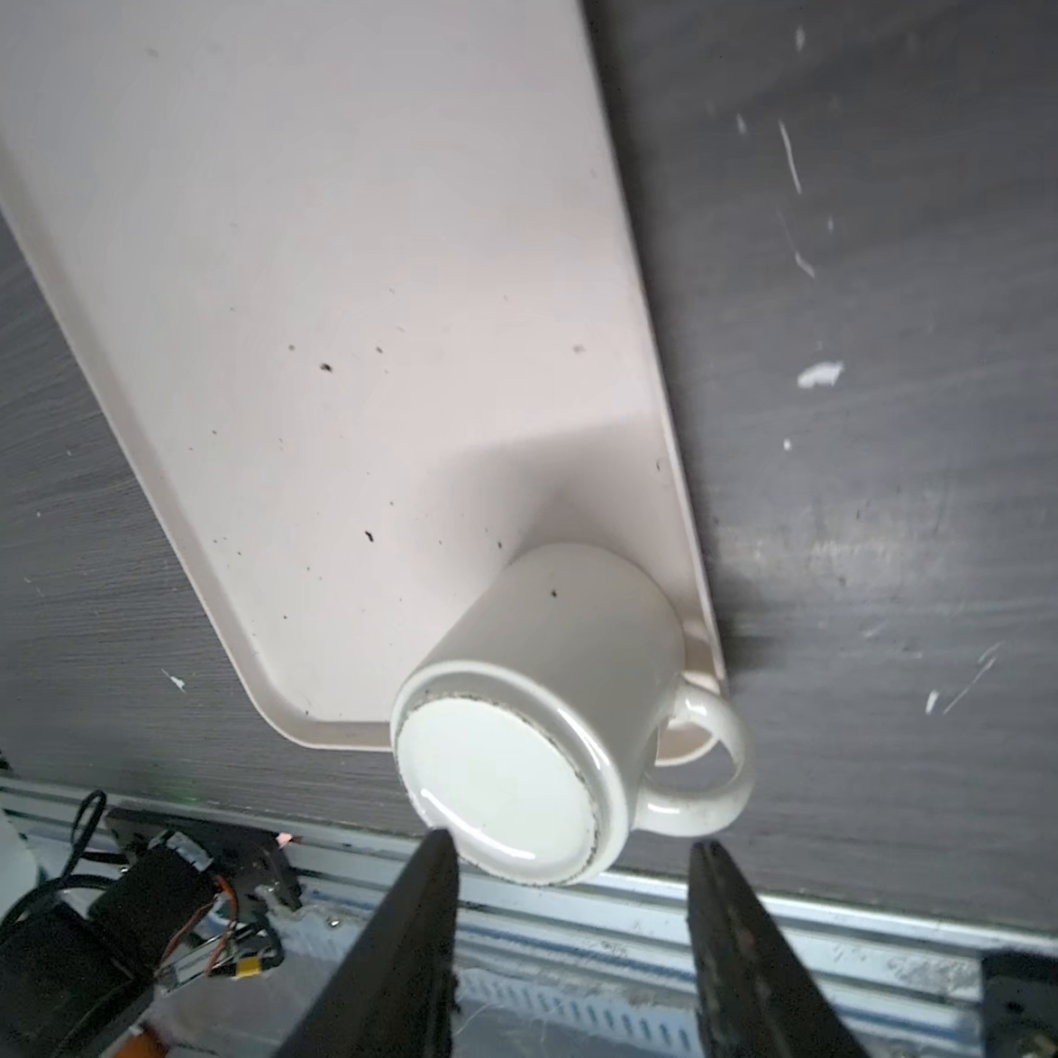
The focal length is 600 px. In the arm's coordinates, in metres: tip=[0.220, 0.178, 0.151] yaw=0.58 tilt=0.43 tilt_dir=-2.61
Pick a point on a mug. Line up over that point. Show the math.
Mug: pixel (542, 717)
Where the gripper would land: (735, 508)
Offset right in the image ≈ -0.032 m
Offset up in the image ≈ -0.031 m
Image right, in the arm's axes = (cos(yaw), sin(yaw)) = (cos(0.58), sin(0.58)) = (0.836, 0.548)
Image up, in the arm's axes = (-sin(yaw), cos(yaw)) = (-0.548, 0.836)
Move = offset right · image right + offset up · image up = -0.032 · (0.836, 0.548) + (-0.031) · (-0.548, 0.836) = (-0.010, -0.043) m
Target = tip + move = (0.220, 0.178) + (-0.010, -0.043) = (0.210, 0.135) m
Distance to move = √((-0.010)² + (-0.043)²) = 0.044 m
Lined up to begin with (within 0.02 m)? 0.044 ≥ 0.02, so no
